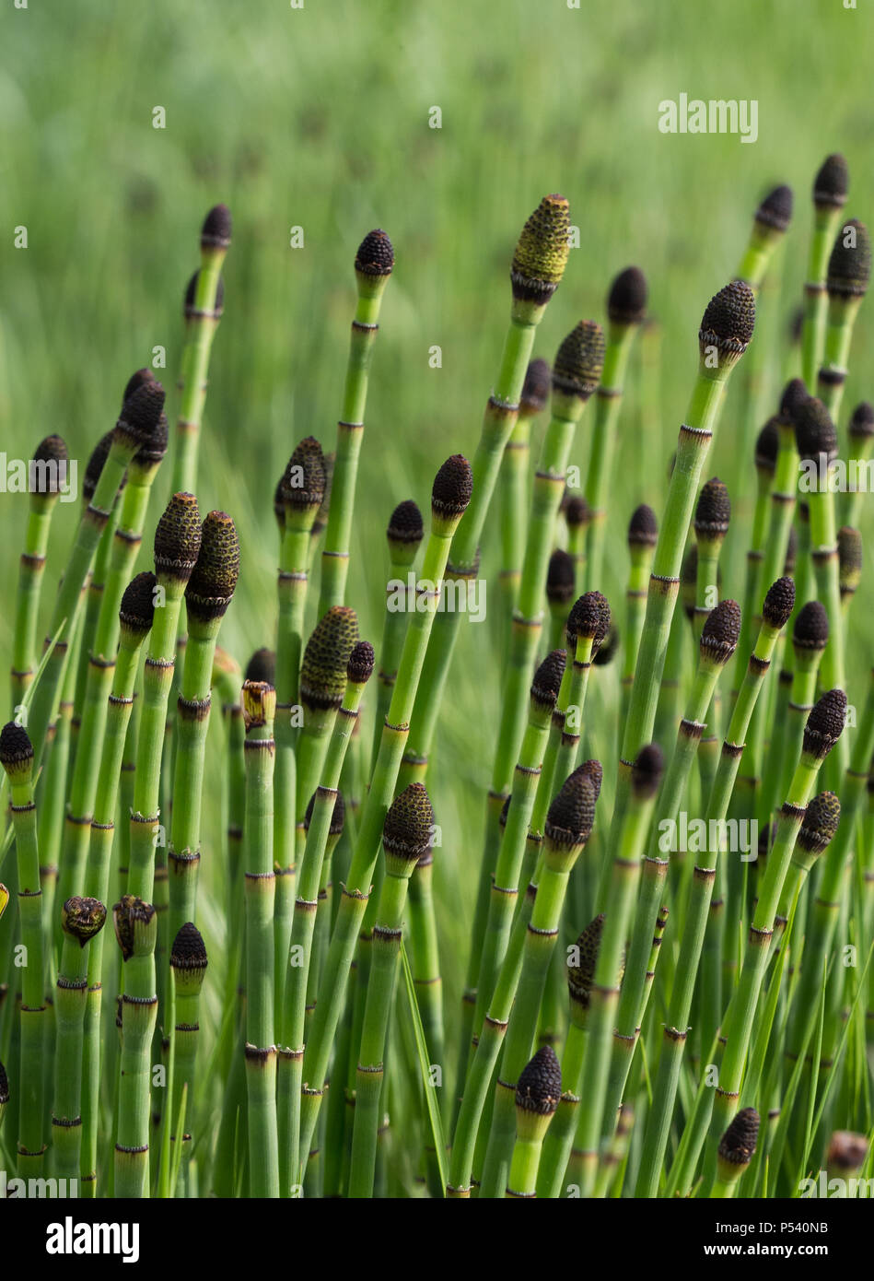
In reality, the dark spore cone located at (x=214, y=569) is 1 cm wide.
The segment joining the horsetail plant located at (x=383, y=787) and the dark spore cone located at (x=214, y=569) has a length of 7 cm.
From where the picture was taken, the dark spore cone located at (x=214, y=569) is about 44 cm away.
